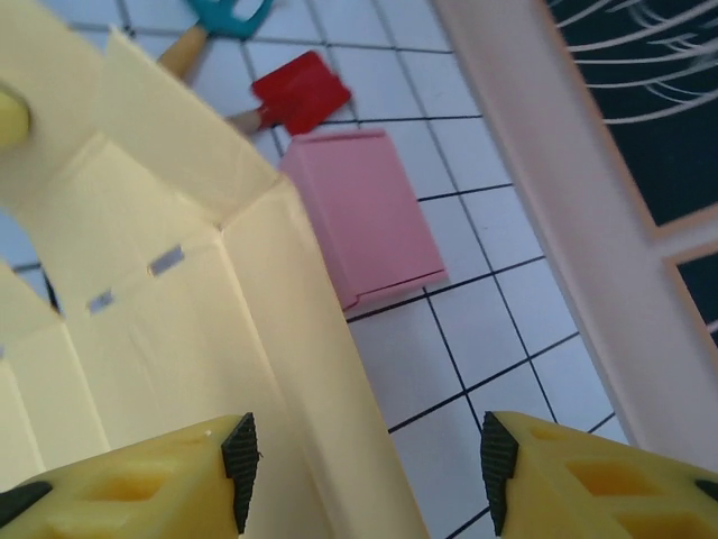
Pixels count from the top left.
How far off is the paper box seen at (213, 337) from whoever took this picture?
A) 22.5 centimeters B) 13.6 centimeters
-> B)
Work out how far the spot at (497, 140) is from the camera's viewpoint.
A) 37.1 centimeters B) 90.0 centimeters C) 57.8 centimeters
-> C)
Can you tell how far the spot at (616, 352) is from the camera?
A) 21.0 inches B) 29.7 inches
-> A)
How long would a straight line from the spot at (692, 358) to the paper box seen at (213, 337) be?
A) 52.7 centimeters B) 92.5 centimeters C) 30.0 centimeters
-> A)
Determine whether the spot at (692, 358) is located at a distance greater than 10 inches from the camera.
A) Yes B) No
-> A)
